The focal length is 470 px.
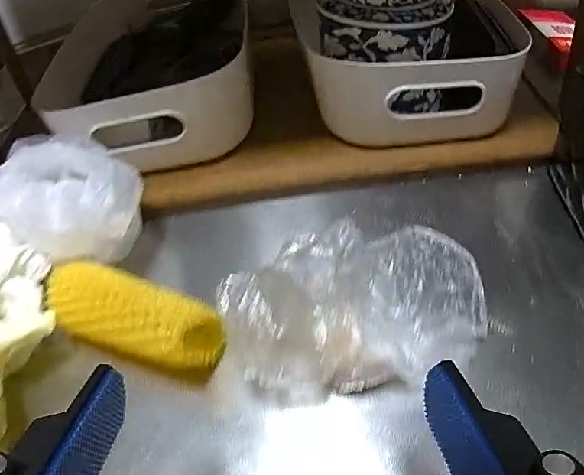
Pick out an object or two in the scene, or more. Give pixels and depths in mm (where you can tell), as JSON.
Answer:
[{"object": "yellow corn cob", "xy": [134, 322], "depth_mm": 194}, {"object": "clear plastic wrap", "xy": [349, 314]}]

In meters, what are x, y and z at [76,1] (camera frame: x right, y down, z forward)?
(-0.211, -0.236, 0.389)

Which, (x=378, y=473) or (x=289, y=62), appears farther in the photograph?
(x=289, y=62)

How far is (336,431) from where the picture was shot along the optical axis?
0.189 m

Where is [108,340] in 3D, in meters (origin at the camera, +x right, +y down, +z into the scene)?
(-0.085, 0.048, 0.203)

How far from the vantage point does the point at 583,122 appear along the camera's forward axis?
0.728ft

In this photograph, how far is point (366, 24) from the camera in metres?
0.233

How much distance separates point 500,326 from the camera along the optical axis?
0.211 metres

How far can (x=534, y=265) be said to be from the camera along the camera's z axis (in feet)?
0.755

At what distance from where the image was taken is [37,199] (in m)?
0.231

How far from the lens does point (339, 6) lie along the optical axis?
24.4 centimetres

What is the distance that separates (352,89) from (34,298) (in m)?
0.211

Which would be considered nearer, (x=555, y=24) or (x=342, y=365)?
(x=342, y=365)

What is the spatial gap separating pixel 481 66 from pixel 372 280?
0.466 feet

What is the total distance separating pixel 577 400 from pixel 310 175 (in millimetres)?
194

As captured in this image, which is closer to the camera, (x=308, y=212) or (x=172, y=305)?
(x=172, y=305)

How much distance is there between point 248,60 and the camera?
28.2cm

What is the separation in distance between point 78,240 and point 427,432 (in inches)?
7.53
